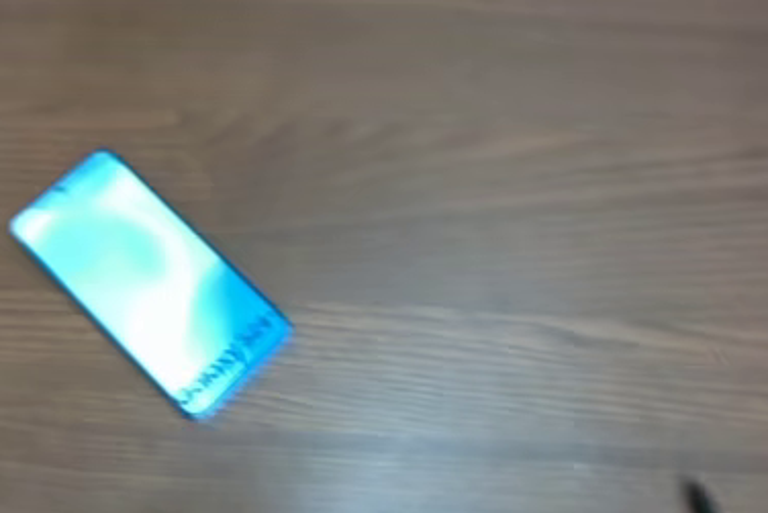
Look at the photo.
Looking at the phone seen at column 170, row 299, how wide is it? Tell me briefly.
I'd put it at 72 mm.
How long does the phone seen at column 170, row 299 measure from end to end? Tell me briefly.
Maybe 160 mm.
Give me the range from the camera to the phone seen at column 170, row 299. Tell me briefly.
I'd say 363 mm.
